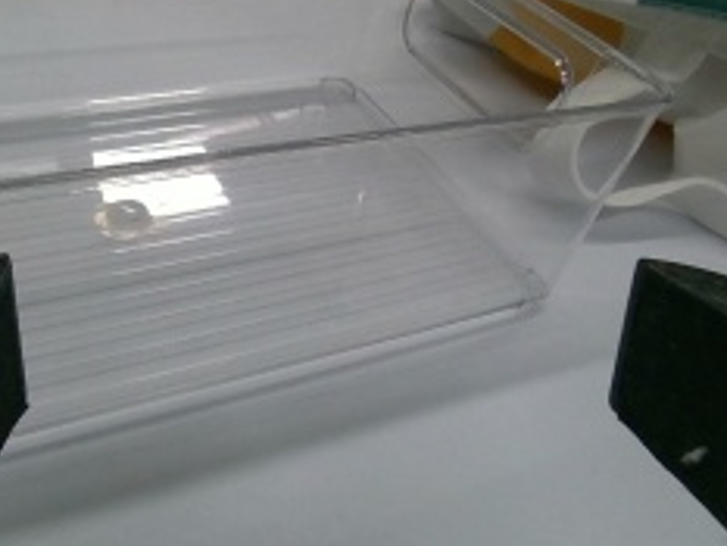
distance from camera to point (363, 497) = 17.0 cm
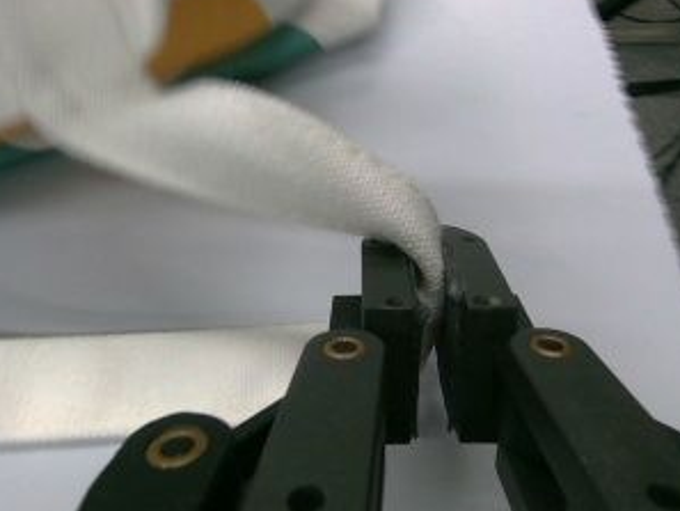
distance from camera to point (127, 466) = 5.5 cm
